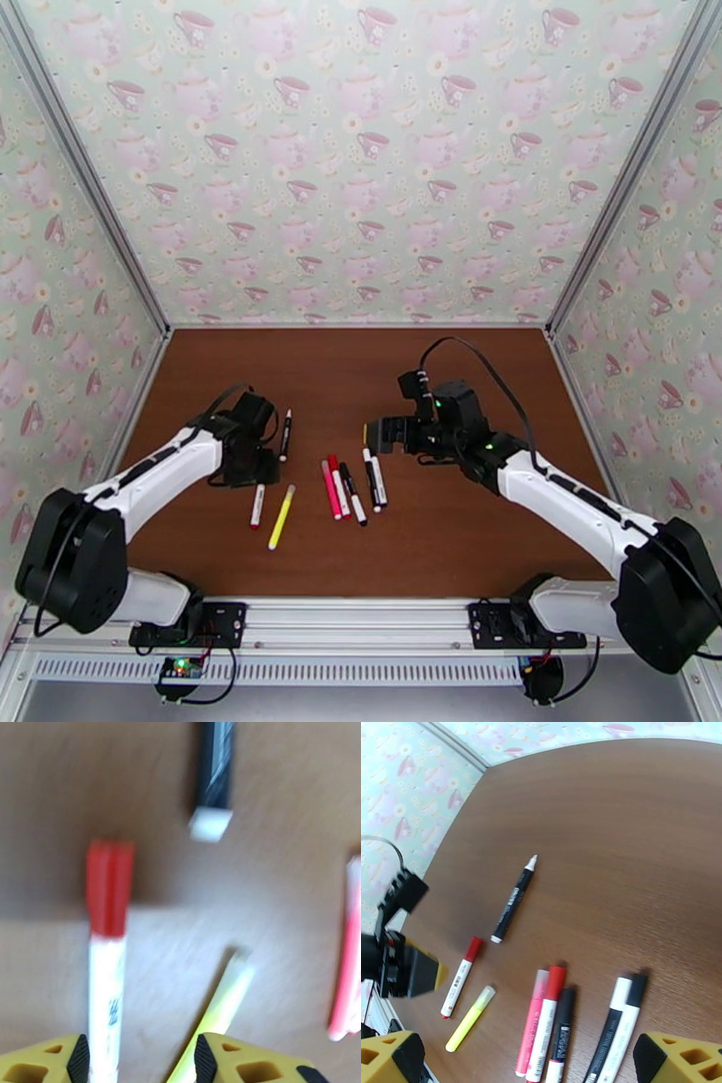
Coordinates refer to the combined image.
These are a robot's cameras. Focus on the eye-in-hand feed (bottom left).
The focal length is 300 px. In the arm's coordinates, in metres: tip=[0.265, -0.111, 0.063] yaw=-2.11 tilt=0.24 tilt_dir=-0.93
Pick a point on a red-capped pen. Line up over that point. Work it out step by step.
Red-capped pen: at (107, 982)
Spot straight below the gripper: (139, 967)
Error right in the image ≈ -0.016 m
Error up in the image ≈ -0.001 m
Image right, in the arm's axes = (cos(yaw), sin(yaw)) = (cos(-2.11), sin(-2.11)) = (-0.513, -0.858)
Image up, in the arm's axes = (-sin(yaw), cos(yaw)) = (0.858, -0.513)
Move = error right · image right + error up · image up = -0.016 · (-0.513, -0.858) + (-0.001) · (0.858, -0.513) = (0.007, 0.014) m
New position = tip + move = (0.265, -0.111) + (0.007, 0.014) = (0.272, -0.097) m
Distance to move = √(0.007² + 0.014²) = 0.016 m
Already lined up (within 0.02 m)? 0.016 < 0.02, so yes
